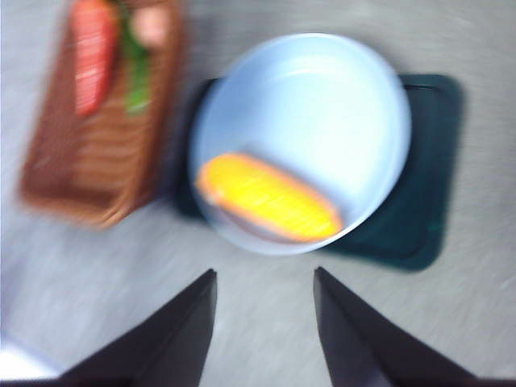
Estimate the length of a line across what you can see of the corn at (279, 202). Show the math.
True size: about 13.6 cm
Endpoints: (202, 166), (340, 230)
Size in the image = sqrt((340 - 202)^2 + (230 - 166)^2) = 152 px
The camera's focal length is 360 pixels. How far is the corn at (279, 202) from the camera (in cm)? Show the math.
Distance = focal length * true size / size in the image = 360 * 13.6 / 152 = 32.2 cm
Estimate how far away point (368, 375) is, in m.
0.074
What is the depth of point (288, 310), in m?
0.318
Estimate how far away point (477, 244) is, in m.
0.265
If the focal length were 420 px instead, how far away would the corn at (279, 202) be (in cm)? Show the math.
Distance = focal length * true size / size in the image = 420 * 13.6 / 152 = 37.6 cm
